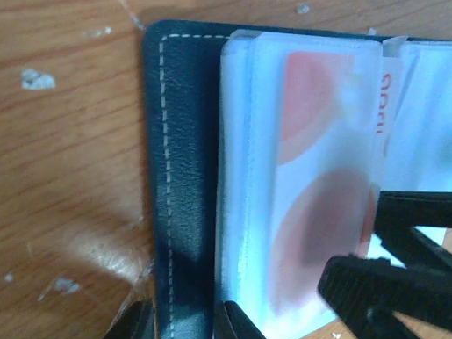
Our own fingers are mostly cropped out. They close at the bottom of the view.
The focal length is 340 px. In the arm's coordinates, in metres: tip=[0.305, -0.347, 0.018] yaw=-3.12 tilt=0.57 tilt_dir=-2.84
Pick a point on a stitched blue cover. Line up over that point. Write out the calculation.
Stitched blue cover: at (182, 50)
Where the gripper would land: (176, 315)
Gap right in the image ~ 0.002 m
Gap up in the image ~ 0.070 m
Image right, in the arm's axes = (cos(yaw), sin(yaw)) = (cos(-3.12), sin(-3.12)) = (-1.000, -0.022)
Image up, in the arm's axes = (-sin(yaw), cos(yaw)) = (0.022, -1.000)
Move = gap right * image right + gap up * image up = 0.002 * (-1.000, -0.022) + 0.070 * (0.022, -1.000) = (0.000, -0.070) m
Target = tip + move = (0.305, -0.347) + (0.000, -0.070) = (0.305, -0.417) m
Length of the move = sqrt(0.000**2 + (-0.070)**2) = 0.070 m
Already lined up (within 0.02 m)? 0.070 >= 0.02, so no
